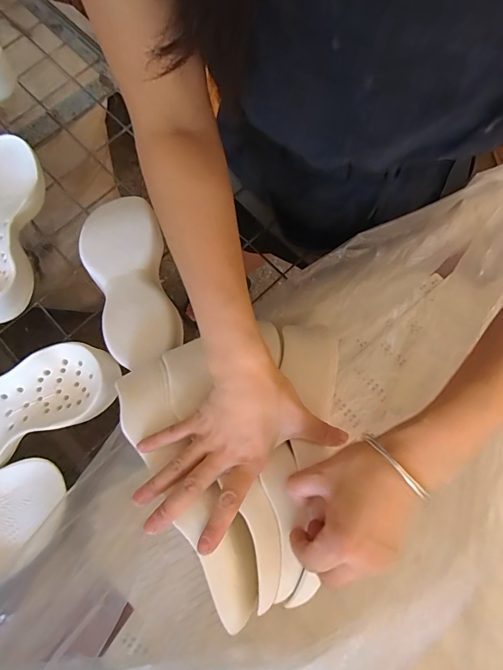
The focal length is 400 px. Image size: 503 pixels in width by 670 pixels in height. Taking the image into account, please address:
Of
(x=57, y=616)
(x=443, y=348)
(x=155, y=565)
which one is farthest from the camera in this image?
(x=443, y=348)

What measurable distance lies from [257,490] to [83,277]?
99.7cm

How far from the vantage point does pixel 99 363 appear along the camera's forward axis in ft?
1.48

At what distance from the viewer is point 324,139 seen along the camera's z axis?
282mm

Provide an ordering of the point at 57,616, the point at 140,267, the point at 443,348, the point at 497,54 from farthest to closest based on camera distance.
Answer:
the point at 140,267
the point at 443,348
the point at 57,616
the point at 497,54

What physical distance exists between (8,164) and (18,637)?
22.05 inches

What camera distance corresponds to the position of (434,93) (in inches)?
8.36

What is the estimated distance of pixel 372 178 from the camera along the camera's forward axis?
1.344ft

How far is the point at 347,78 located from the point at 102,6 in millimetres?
149

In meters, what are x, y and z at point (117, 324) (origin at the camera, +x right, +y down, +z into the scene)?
(-0.160, -0.012, 0.469)

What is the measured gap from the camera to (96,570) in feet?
1.25

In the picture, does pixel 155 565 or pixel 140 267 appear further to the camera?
pixel 140 267

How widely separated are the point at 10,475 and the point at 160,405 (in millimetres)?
218

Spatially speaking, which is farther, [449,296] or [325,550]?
[449,296]

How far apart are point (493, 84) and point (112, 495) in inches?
17.89

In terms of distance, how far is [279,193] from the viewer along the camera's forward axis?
0.48m

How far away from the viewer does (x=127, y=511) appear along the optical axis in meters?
0.41

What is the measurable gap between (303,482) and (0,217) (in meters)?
0.51

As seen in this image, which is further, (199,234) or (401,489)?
(199,234)

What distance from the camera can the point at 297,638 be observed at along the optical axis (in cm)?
35.3

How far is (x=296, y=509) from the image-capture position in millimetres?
329

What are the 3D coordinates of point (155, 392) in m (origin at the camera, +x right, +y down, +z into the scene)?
(-0.094, 0.057, 0.385)

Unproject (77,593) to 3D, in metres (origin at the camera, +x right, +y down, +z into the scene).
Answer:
(-0.164, 0.244, 0.370)
